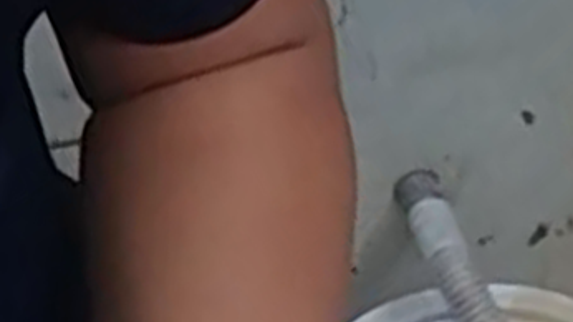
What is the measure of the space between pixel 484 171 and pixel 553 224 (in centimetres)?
9.1

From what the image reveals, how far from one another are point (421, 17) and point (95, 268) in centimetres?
59.3

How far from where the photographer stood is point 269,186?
40.0cm

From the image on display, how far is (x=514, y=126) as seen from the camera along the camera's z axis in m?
1.029

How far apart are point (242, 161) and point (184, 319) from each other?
0.186ft

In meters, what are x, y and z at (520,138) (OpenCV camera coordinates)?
(0.183, -0.017, 1.036)

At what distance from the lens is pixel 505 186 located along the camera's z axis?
1.062m

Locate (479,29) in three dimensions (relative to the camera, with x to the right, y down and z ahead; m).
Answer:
(0.142, -0.097, 0.976)

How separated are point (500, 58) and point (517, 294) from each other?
181mm

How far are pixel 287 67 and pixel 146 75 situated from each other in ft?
0.146

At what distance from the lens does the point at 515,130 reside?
1029 millimetres

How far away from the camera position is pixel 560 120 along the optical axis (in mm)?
1028

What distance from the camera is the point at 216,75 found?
0.405m

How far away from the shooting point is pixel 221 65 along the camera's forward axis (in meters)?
0.407

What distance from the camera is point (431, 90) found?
1.006 m

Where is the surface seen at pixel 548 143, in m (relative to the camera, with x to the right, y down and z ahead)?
(0.206, -0.014, 1.039)

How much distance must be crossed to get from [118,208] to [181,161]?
1.06 inches

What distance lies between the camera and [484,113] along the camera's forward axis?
1.019 m
